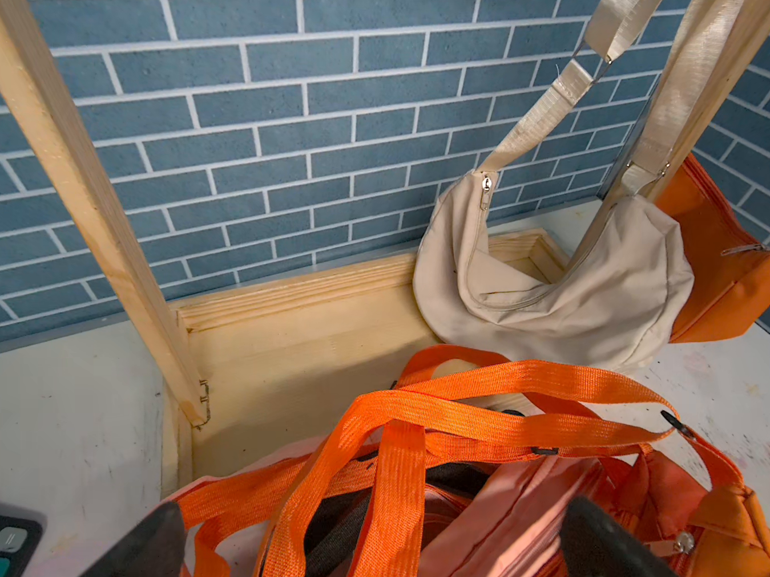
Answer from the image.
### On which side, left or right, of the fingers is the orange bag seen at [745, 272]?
Right

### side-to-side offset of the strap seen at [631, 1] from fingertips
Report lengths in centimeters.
Right by 20.9 cm

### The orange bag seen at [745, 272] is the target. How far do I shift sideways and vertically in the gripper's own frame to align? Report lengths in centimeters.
Right by 32.5 cm, down by 5.3 cm

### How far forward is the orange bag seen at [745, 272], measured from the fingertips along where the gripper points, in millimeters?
241 mm

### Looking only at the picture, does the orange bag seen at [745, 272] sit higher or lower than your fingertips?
Higher

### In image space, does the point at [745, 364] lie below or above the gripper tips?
Above

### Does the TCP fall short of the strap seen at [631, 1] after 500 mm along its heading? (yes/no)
No

